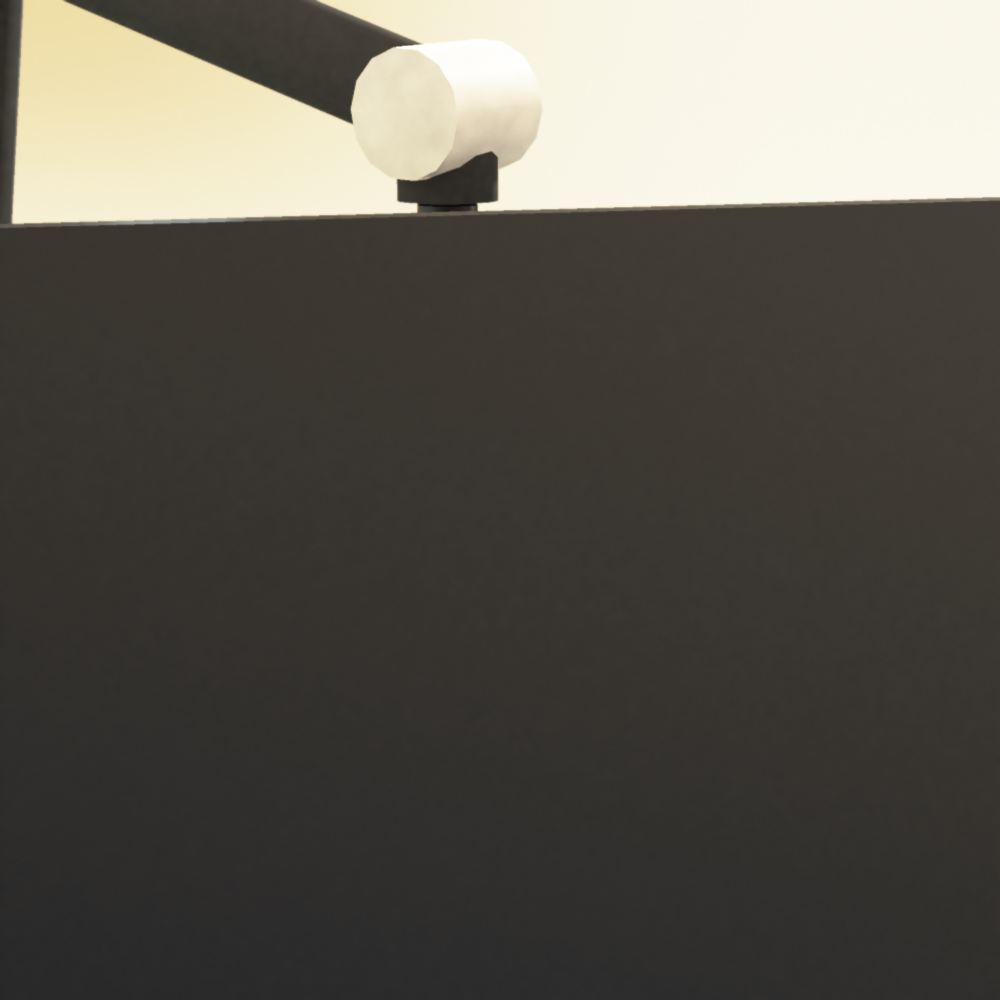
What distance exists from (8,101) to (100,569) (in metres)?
0.647

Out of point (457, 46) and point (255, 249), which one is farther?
point (457, 46)

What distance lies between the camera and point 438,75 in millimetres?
3325

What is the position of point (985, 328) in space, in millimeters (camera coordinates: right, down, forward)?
(374, -132, 3418)

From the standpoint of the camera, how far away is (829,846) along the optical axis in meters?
3.445

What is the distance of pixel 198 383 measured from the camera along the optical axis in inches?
123.80

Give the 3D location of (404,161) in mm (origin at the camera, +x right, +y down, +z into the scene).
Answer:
(-72, -256, 3354)

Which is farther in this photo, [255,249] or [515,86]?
[515,86]

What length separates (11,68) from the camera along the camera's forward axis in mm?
3646

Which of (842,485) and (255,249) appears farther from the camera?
(842,485)

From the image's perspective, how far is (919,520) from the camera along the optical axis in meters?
3.425

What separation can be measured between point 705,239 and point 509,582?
11.58 inches

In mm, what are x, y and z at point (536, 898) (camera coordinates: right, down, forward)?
(28, 300, 3341)

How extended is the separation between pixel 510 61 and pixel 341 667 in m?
0.500

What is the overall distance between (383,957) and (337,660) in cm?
23.4

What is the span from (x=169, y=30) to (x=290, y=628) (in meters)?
0.554

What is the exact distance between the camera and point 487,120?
10.995 feet

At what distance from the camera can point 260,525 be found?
318.6 centimetres

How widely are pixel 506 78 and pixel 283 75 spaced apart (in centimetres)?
18.2

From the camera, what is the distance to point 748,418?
3.342m

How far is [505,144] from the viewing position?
3.385m
